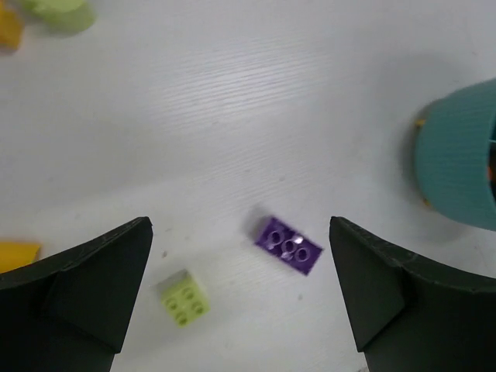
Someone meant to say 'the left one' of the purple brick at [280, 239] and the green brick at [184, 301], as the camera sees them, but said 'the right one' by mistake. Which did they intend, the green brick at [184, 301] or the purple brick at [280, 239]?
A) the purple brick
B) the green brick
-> B) the green brick
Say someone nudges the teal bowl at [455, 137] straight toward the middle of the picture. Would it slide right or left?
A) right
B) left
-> B) left
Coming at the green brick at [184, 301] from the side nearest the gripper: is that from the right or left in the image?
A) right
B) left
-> A) right
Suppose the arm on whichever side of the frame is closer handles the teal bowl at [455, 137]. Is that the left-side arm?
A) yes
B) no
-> B) no
